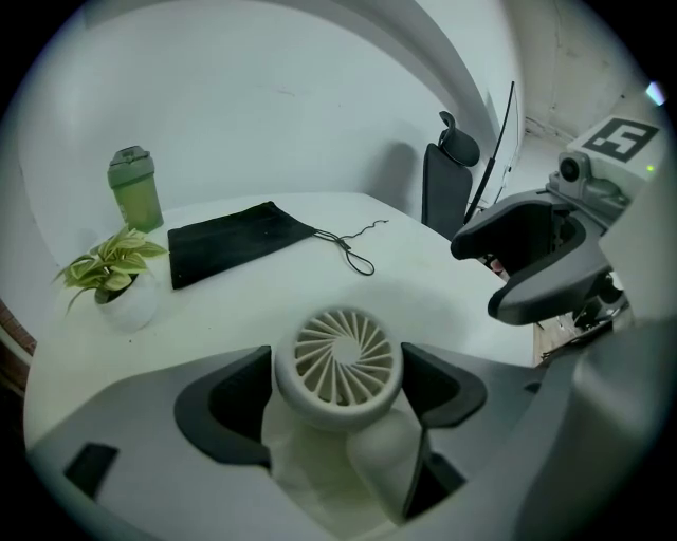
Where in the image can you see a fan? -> (342, 359)
